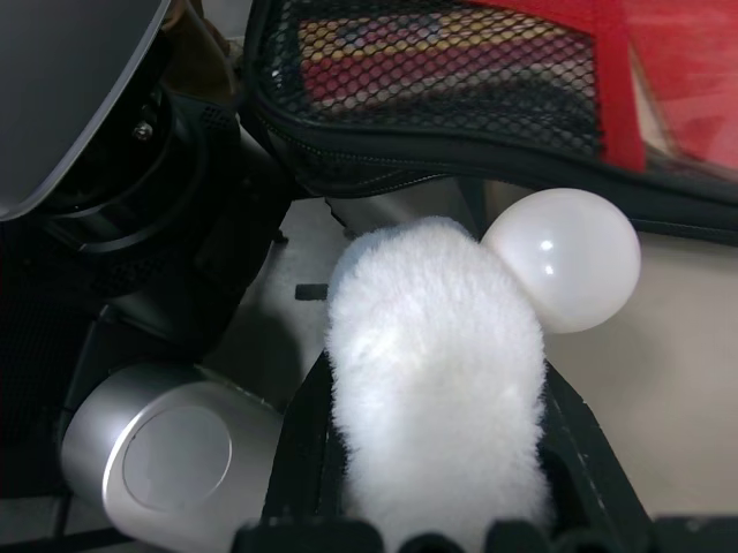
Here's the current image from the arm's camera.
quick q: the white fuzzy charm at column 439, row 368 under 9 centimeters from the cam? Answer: yes
